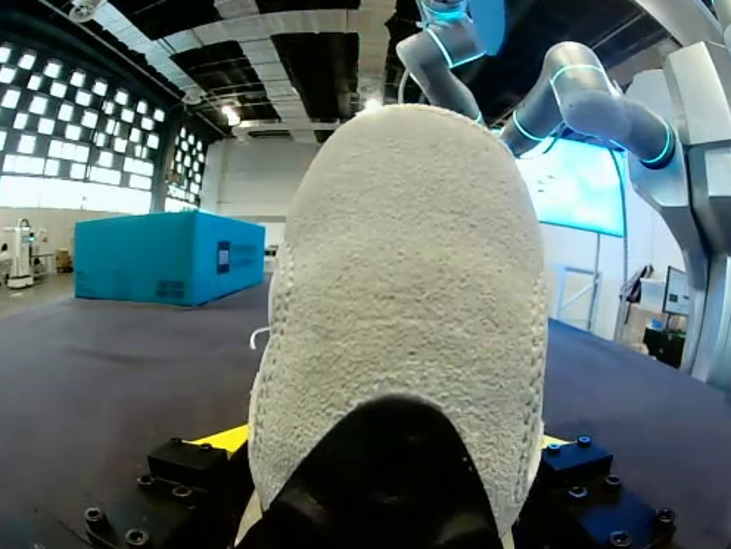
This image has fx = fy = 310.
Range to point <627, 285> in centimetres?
224.6 cm.
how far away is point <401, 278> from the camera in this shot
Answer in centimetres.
6.1 cm.
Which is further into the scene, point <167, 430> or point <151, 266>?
Point <151, 266>.
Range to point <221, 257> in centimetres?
49.5 cm.
